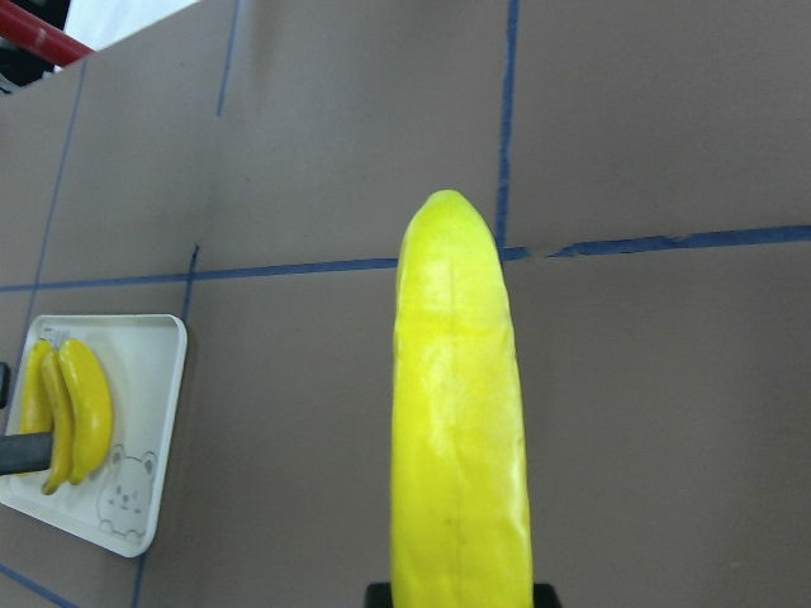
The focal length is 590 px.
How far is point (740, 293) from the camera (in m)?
0.365
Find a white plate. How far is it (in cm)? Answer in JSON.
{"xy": [110, 509], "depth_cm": 68.1}
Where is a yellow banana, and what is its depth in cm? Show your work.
Location: (460, 503)
Endpoints: (394, 399), (520, 399)
Apparent size = 520 - 394 = 126 px
Actual size ~ 2.9 cm
Depth = focal length * actual size / apparent size = 590 * 2.9 / 126 = 13.6 cm
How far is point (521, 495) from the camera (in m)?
0.129
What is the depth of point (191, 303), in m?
0.683
